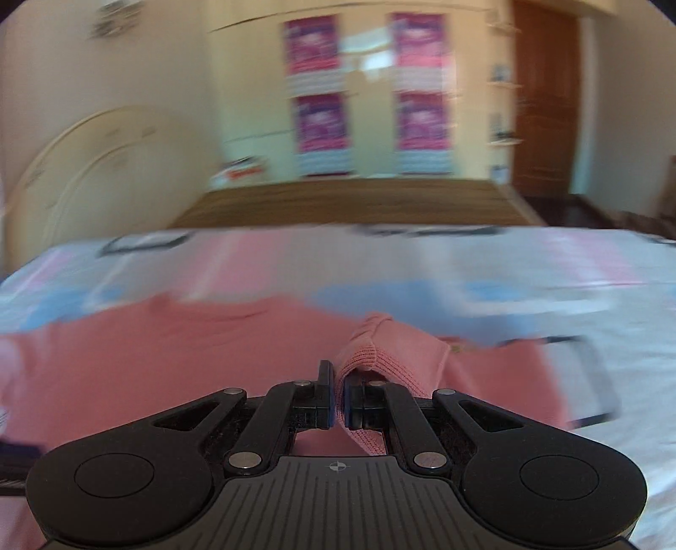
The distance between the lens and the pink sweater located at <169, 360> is 30 centimetres.
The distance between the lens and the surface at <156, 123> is 137 centimetres.
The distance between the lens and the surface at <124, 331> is 34 centimetres.
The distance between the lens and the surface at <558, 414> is 20 centimetres.
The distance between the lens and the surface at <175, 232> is 58 centimetres.
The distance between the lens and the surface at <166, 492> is 4 centimetres.
